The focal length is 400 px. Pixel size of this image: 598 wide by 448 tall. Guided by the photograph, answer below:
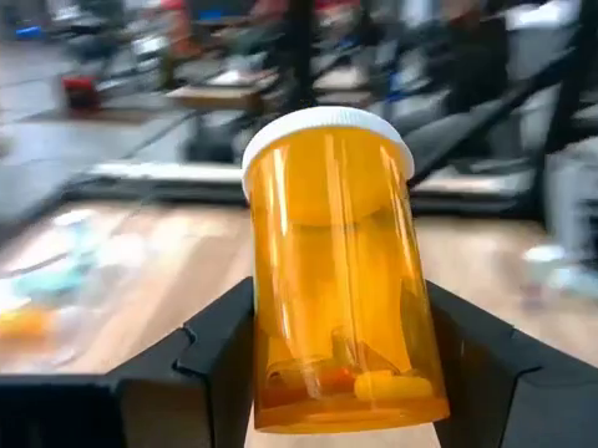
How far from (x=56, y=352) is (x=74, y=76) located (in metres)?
4.920

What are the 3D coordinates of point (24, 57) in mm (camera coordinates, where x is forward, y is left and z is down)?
(4456, 3031, -1837)

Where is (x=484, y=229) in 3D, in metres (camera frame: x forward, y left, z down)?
(0.598, -0.277, 0.008)

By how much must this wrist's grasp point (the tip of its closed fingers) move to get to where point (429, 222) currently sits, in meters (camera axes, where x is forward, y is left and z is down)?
(0.508, -0.189, -0.023)

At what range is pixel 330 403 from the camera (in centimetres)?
7.3

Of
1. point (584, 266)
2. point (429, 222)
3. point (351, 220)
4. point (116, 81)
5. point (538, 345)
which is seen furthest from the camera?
point (116, 81)

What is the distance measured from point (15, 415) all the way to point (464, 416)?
0.071 meters

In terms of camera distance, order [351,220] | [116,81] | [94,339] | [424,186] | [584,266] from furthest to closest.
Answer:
[116,81], [424,186], [584,266], [94,339], [351,220]

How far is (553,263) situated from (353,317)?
1.390ft

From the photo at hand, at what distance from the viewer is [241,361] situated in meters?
0.081

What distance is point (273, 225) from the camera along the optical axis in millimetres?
92

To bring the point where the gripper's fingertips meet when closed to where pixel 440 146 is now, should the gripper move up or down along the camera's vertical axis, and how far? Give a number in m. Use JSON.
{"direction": "up", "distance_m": 0.135}

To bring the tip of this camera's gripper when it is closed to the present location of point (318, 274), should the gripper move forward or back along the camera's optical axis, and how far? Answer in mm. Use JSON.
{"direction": "back", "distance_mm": 26}

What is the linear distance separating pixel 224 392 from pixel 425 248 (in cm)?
51.1

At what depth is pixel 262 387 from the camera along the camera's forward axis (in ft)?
0.262

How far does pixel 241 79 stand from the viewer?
1.728 metres

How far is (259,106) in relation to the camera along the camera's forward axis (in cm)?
159.6

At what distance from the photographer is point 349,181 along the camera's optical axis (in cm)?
9.2

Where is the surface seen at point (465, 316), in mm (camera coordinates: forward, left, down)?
(80, -33, 19)

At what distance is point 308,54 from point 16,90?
195.82 inches

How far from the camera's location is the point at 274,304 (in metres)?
0.084

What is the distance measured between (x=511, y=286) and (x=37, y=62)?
5401 millimetres

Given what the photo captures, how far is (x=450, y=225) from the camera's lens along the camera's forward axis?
1.999ft

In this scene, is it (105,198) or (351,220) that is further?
(105,198)

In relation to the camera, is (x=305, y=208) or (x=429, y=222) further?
(x=429, y=222)

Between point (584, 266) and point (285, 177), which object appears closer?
point (285, 177)

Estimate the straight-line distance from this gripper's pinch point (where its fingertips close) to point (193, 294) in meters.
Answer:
0.367
